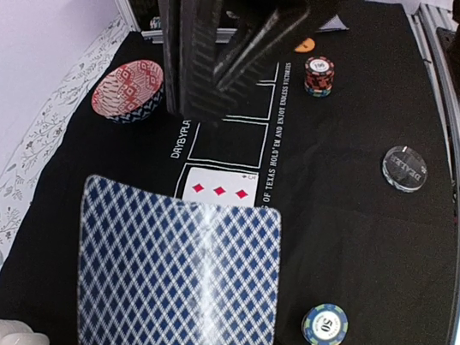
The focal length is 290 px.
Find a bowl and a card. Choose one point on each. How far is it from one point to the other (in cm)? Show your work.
Bowl: at (128, 94), depth ≈ 45.2 cm
Card: at (207, 186), depth ≈ 34.8 cm
Difference in the image plane ≈ 20.1 cm
Depth difference = 45.2 − 34.8 = 10.4 cm
Straight-line distance = √(difference in the image plane² + depth difference²) = √(20.1² + 10.4²) = 22.6 cm
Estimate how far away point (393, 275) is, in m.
0.252
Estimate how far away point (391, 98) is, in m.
0.336
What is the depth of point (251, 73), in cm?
10.2
